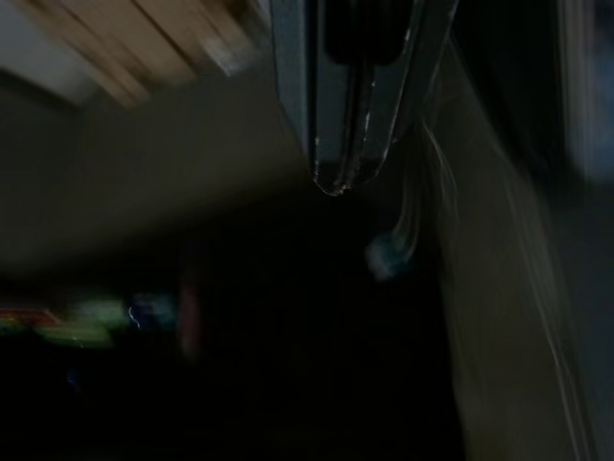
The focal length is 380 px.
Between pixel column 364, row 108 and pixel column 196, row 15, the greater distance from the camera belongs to pixel column 196, row 15.
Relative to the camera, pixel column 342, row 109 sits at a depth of 7 centimeters.
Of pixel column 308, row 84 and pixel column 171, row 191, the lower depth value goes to pixel column 308, row 84.
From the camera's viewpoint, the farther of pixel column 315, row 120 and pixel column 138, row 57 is pixel column 138, row 57.
